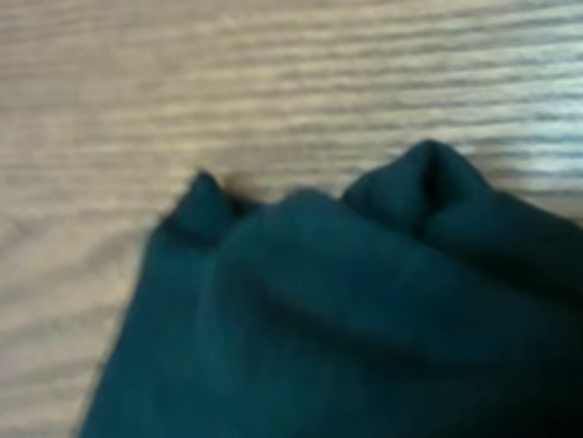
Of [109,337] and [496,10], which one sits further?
[109,337]

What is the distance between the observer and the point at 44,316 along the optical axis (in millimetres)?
248

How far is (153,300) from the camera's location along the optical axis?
0.719 feet

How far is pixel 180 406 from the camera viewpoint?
20.6 cm

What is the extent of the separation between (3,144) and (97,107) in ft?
0.14

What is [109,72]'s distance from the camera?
237 millimetres

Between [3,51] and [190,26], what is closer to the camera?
[190,26]

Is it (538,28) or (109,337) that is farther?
(109,337)

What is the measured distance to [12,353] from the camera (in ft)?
0.84

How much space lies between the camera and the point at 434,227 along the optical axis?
165mm

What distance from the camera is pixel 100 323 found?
0.24 meters

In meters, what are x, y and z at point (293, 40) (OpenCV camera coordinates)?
(0.002, -0.047, 0.202)

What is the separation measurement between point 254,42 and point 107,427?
0.12 metres

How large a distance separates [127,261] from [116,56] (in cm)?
6.1

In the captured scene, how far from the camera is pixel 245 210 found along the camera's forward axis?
0.21m

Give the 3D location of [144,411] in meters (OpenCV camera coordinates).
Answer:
(-0.039, 0.053, 0.214)

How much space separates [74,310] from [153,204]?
0.143 feet

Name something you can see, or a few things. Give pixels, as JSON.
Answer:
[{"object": "black fabric", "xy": [443, 344]}]
